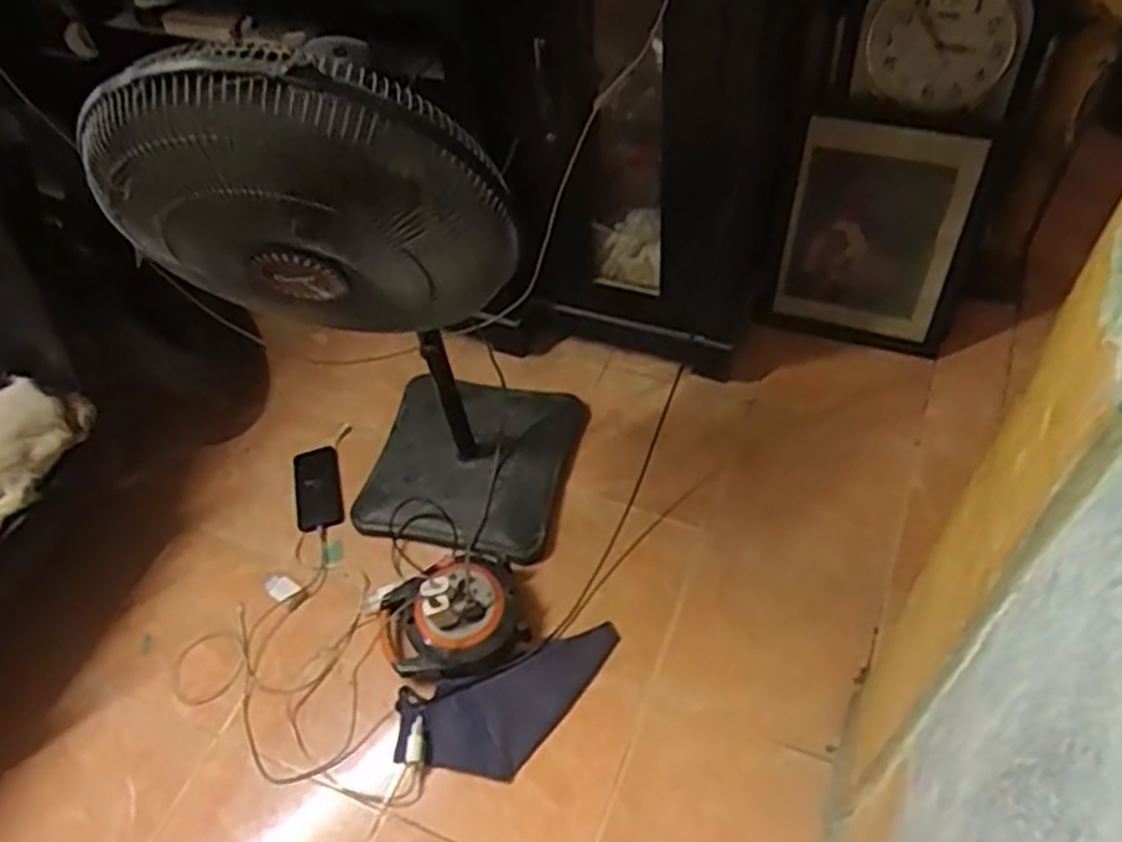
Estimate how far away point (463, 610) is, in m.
1.335
